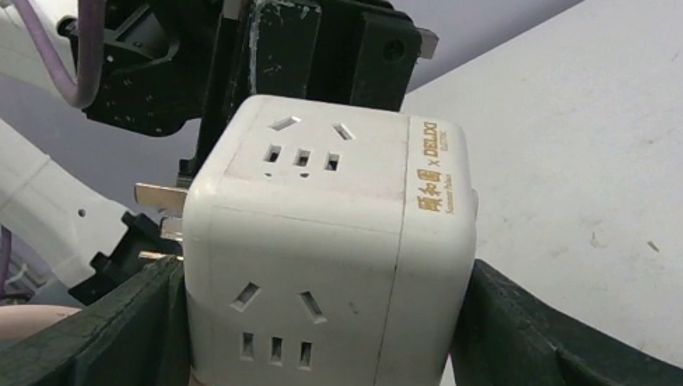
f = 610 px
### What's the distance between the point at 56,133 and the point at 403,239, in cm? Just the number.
73.5

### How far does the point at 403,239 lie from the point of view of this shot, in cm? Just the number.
11.0

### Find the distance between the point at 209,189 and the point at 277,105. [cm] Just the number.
3.5

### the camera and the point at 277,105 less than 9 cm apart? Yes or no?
no

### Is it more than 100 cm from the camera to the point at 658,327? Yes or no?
no

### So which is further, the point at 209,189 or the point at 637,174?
point at 637,174

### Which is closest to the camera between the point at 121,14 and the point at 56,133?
point at 121,14

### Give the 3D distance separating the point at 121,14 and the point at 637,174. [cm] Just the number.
42.6

